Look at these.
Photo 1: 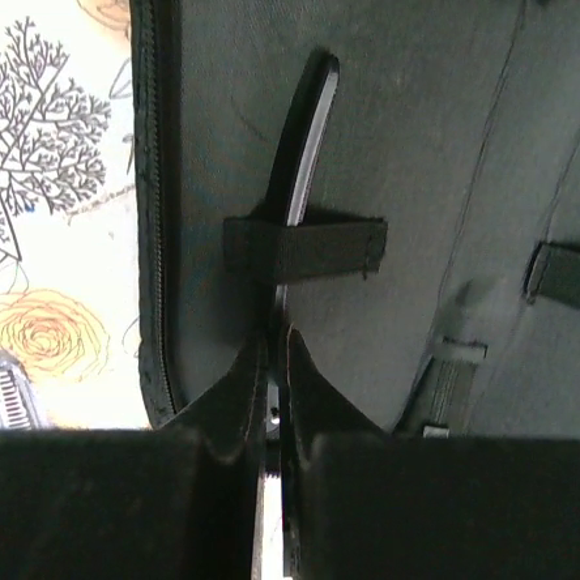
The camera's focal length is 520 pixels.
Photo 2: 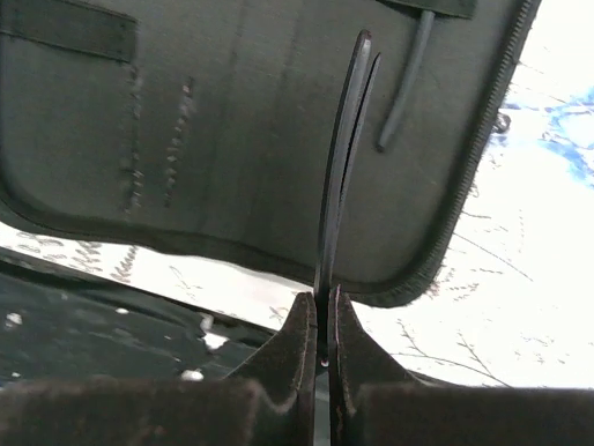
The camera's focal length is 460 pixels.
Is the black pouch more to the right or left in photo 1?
right
